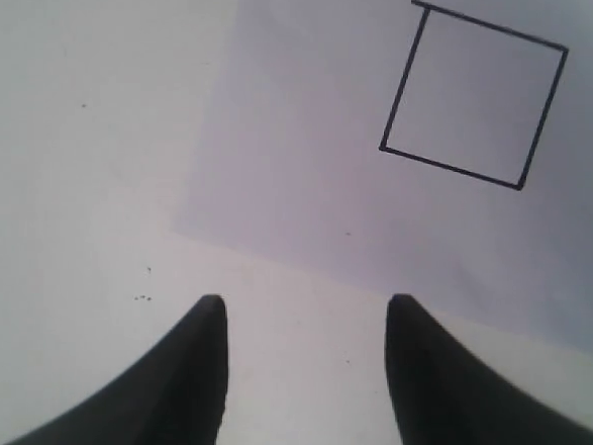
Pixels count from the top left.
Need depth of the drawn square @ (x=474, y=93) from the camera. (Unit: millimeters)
The drawn square @ (x=474, y=93) is at a depth of 269 mm.
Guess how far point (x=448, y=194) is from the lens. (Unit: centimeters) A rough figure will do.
In camera coordinates, point (x=448, y=194) has a depth of 27 cm.
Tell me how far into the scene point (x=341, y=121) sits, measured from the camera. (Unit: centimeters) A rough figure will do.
Point (x=341, y=121) is at a depth of 27 cm.
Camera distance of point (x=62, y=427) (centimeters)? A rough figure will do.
Looking through the camera, point (x=62, y=427) is about 7 cm away.
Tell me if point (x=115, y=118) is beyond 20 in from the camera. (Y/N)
N
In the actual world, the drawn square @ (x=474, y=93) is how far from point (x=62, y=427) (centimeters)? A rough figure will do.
A straight line from the drawn square @ (x=474, y=93) to point (x=62, y=427) would be 26 cm long.
